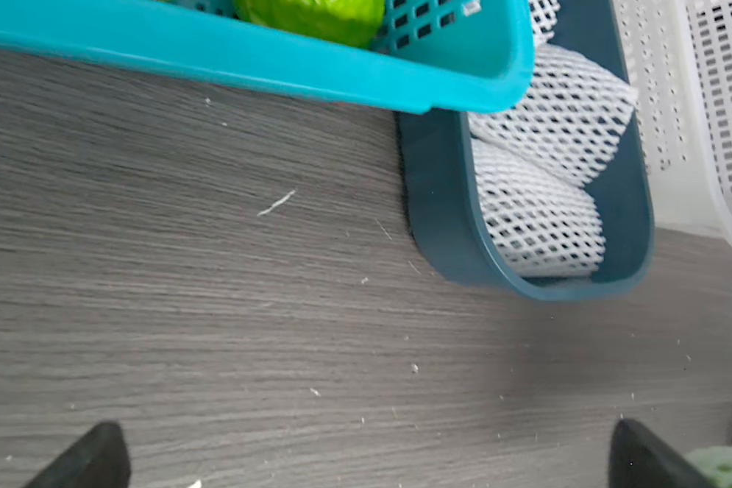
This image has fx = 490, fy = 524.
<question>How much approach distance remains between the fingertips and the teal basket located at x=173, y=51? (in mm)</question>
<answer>60 mm</answer>
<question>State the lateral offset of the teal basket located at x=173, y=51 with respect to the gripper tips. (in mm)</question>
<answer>46 mm to the left</answer>
